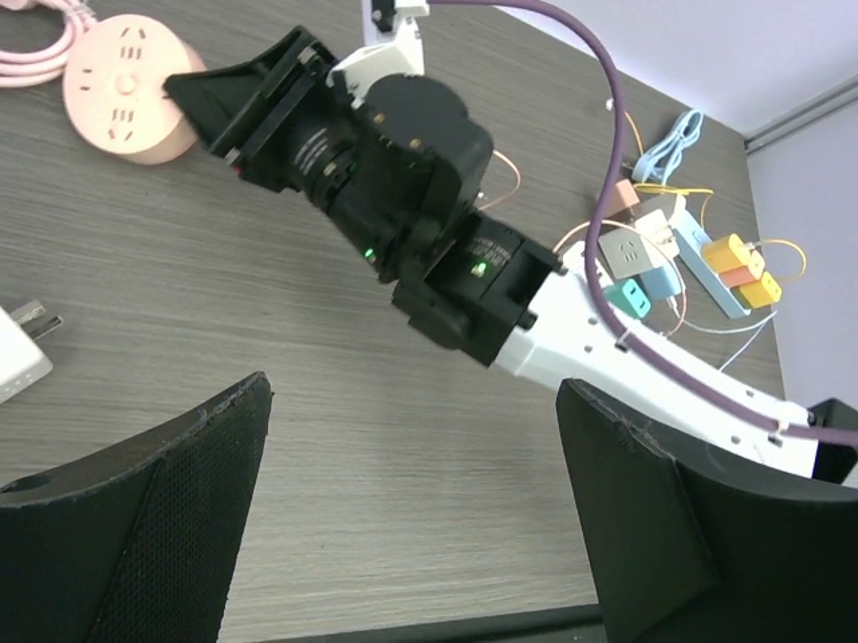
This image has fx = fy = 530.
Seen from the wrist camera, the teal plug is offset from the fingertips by 0.208 metres right.
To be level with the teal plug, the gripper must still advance 0.286 metres.
